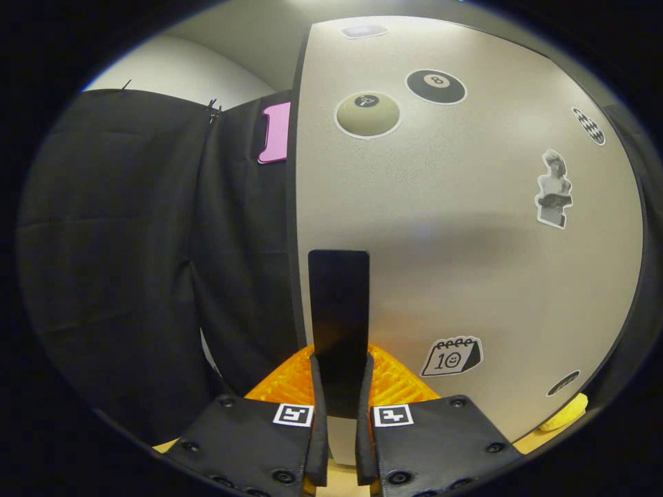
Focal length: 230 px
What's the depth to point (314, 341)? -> 0.111 m.
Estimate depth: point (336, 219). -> 0.141 m.
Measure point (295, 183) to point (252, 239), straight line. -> 0.967 m.
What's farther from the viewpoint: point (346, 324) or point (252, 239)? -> Point (252, 239).
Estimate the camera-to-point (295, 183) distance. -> 0.149 m.
